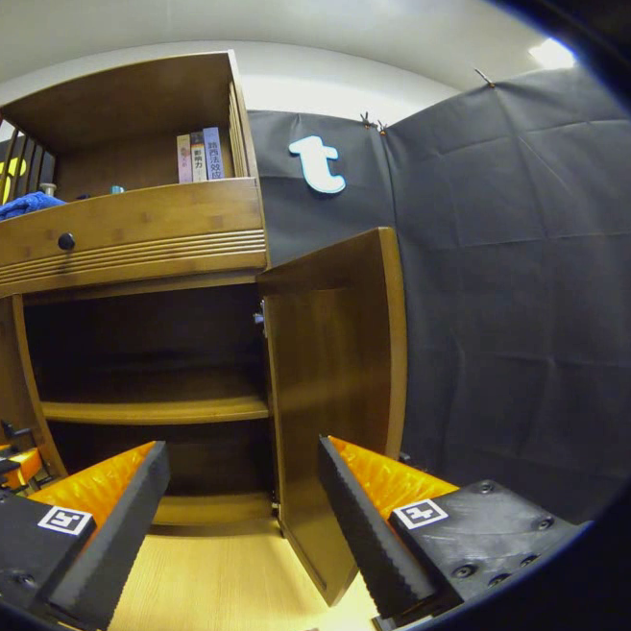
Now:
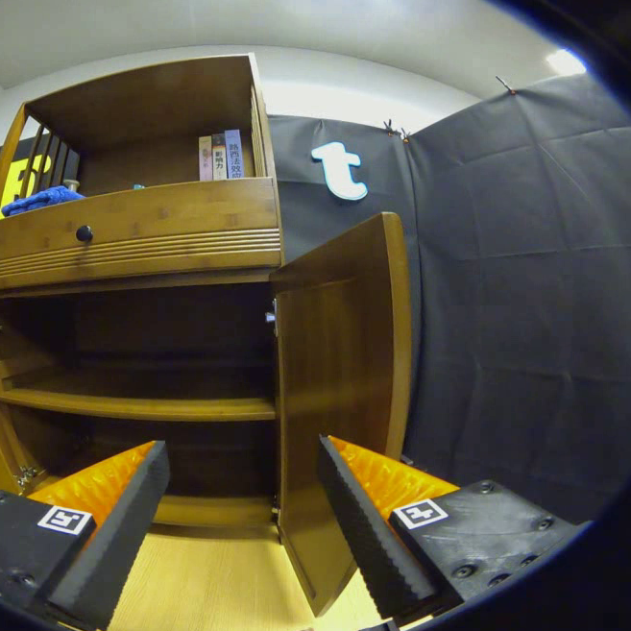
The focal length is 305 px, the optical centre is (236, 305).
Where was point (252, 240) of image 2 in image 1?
[236, 242]
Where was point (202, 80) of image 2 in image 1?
[180, 78]
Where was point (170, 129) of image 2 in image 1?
[146, 128]
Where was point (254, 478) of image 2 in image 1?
[252, 473]
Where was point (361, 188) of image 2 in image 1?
[339, 181]
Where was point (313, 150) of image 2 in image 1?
[291, 144]
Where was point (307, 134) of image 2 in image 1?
[284, 129]
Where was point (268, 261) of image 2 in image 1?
[254, 263]
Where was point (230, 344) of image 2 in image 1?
[216, 342]
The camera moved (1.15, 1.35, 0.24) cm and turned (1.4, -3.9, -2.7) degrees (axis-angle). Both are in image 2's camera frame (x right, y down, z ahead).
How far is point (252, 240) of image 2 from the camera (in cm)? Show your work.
Same point in image 1: (236, 242)
Lens distortion: too large to triangulate
Depth ≈ 40.9 cm
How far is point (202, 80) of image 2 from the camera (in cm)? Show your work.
Same point in image 1: (180, 78)
Lens distortion: too large to triangulate
Depth ≈ 52.8 cm
